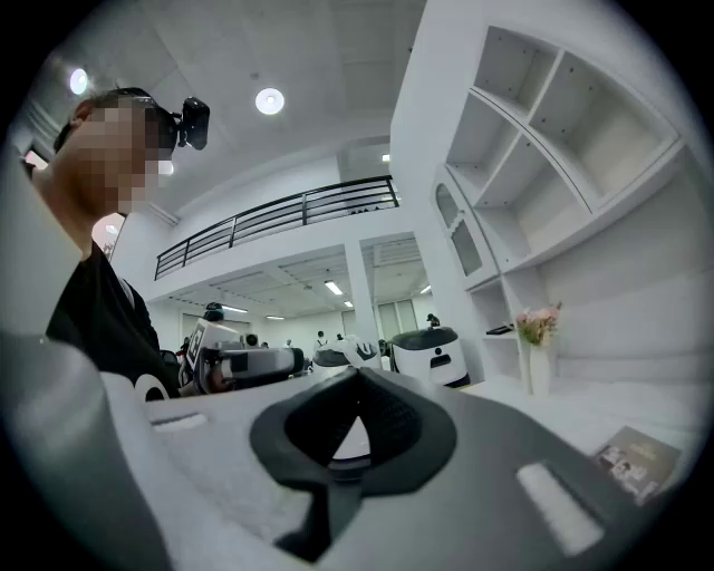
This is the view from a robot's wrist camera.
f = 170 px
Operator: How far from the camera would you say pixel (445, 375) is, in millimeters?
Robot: ~1084 mm
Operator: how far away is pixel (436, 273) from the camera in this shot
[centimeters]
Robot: ~177.2 cm
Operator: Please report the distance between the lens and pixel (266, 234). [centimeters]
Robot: ~273.5 cm
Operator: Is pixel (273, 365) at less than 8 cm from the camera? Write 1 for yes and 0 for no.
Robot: 0
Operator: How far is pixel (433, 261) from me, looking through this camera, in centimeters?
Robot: ~179.7 cm
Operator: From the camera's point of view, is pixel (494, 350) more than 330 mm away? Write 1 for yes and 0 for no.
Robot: 1
